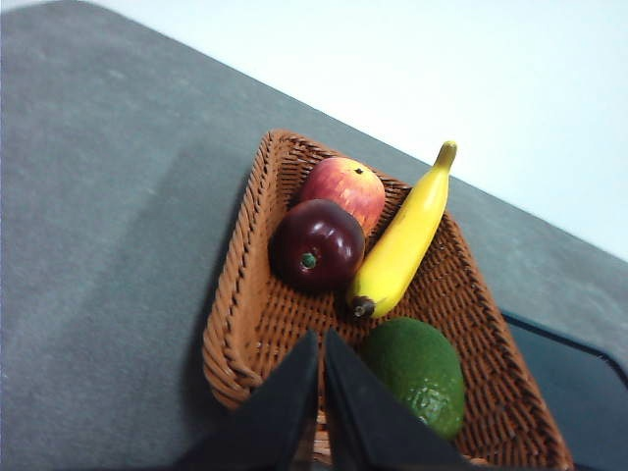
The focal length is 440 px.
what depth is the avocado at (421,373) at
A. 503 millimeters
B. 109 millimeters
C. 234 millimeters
C
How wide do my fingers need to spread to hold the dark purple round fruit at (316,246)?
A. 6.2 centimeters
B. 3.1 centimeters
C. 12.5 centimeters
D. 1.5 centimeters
A
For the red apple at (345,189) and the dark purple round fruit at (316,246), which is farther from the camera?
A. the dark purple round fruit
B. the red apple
B
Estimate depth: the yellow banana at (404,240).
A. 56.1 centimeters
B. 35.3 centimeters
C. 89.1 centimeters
B
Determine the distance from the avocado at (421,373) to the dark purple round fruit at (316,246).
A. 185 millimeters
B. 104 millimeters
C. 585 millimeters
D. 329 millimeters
B
